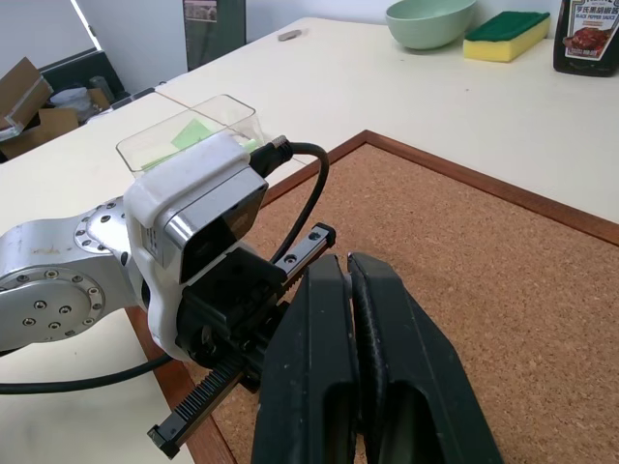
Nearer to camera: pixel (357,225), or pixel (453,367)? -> Pixel (453,367).
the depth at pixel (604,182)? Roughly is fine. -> Roughly 30 centimeters.
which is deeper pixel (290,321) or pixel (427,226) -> Pixel (427,226).
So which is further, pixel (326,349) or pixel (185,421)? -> Pixel (185,421).
